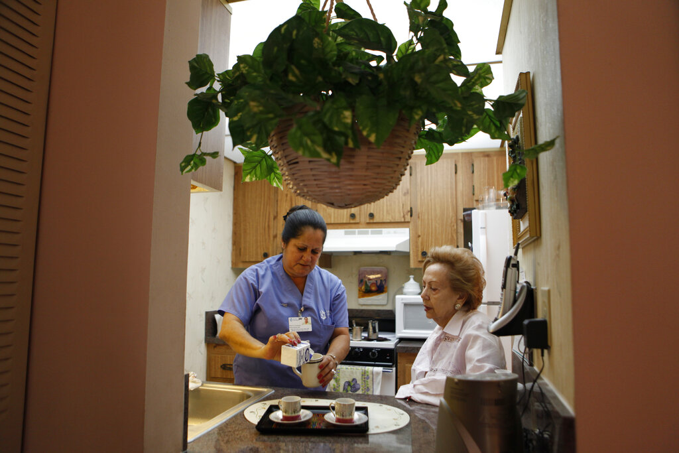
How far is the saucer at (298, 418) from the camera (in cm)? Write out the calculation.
Opposite edges: (269, 417), (312, 415)
Real size parallel to the image plane ~ 12.2 cm
Size in the image = sqrt((312 - 269)**2 + (417 - 415)**2) = 43 px
Focal length ~ 440 px
Distance from the camera = focal length * real size / size in the image = 440 * 12.2 / 43 = 124.8 cm
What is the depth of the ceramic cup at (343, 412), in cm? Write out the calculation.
Opposite edges: (344, 397), (344, 423)
Real size parallel to the image plane ~ 7.1 cm
Size in the image = 423 - 397 = 26 px
Distance from the camera = focal length * real size / size in the image = 440 * 7.1 / 26 = 120.2 cm
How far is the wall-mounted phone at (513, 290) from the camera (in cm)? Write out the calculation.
Opposite edges: (518, 242), (496, 335)
Real size parallel to the image plane ~ 22.9 cm
Size in the image = sqrt((518 - 496)**2 + (335 - 242)**2) = 96 px
Distance from the camera = focal length * real size / size in the image = 440 * 22.9 / 96 = 105.0 cm
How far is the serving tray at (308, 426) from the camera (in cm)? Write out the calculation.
Opposite edges: (257, 421), (368, 421)
Real size parallel to the image plane ~ 29.6 cm
Size in the image = 368 - 257 = 111 px
Distance from the camera = focal length * real size / size in the image = 440 * 29.6 / 111 = 117.3 cm
